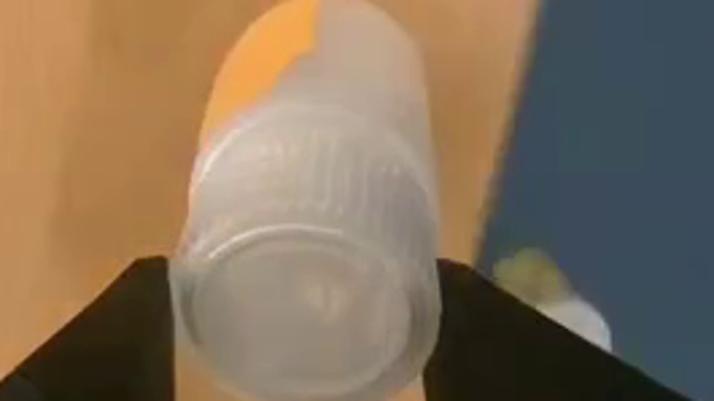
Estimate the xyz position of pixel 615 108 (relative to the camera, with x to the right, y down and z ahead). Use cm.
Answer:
(8.5, -3.1, 30.9)

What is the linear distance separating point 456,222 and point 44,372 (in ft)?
0.345

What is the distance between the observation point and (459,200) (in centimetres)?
16.6

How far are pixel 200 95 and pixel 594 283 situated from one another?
0.205 meters

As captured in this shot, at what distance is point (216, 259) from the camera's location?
0.330 feet

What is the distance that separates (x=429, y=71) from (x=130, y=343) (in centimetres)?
9.5

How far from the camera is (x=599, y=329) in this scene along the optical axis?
26.9cm

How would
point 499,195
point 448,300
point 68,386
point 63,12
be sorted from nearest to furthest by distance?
point 68,386
point 448,300
point 63,12
point 499,195

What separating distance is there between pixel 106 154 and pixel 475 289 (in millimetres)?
90

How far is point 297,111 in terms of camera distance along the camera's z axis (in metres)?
0.110

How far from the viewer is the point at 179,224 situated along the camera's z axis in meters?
0.166

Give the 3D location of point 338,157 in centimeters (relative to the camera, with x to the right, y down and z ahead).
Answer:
(-0.3, -0.5, 10.6)

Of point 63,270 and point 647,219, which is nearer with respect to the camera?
point 63,270

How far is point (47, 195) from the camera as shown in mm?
164

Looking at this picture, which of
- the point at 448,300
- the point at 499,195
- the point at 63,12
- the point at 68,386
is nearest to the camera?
the point at 68,386

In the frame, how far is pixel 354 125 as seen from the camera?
0.110m

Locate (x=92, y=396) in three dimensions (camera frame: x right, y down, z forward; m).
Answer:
(-0.021, 0.016, 0.069)

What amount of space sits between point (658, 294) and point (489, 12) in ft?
0.652

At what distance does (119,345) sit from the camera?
0.258 feet

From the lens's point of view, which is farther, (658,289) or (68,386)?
(658,289)

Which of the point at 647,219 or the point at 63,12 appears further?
the point at 647,219

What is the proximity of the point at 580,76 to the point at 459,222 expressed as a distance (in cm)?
15.7

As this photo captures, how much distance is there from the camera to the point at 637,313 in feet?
1.078
